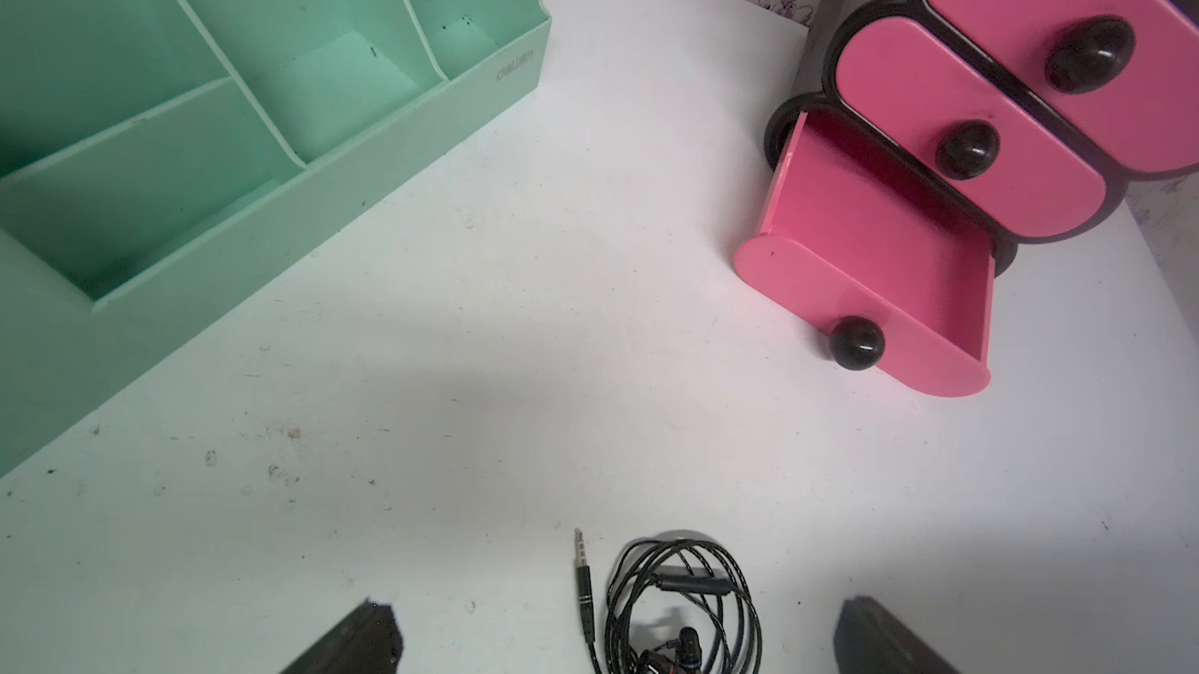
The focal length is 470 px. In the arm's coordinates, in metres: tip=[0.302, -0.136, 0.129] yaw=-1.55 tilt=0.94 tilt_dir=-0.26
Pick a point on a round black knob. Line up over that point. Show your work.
Round black knob: at (1093, 52)
Spot straight below the gripper: (520, 599)
Offset right in the picture ≈ 0.211 m
Offset up in the picture ≈ 0.211 m
Picture right, in the arm's axes = (cos(yaw), sin(yaw)) = (cos(-1.55), sin(-1.55)) = (0.021, -1.000)
Picture up, in the arm's axes = (-sin(yaw), cos(yaw)) = (1.000, 0.021)
Move = offset right × picture right + offset up × picture up = 0.211 × (0.021, -1.000) + 0.211 × (1.000, 0.021) = (0.215, -0.207) m
New position = tip + move = (0.302, -0.136) + (0.215, -0.207) = (0.517, -0.343) m
Distance to move = √(0.215² + (-0.207)²) = 0.298 m
Lined up before the move (within 0.02 m)? 0.298 ≥ 0.02, so no
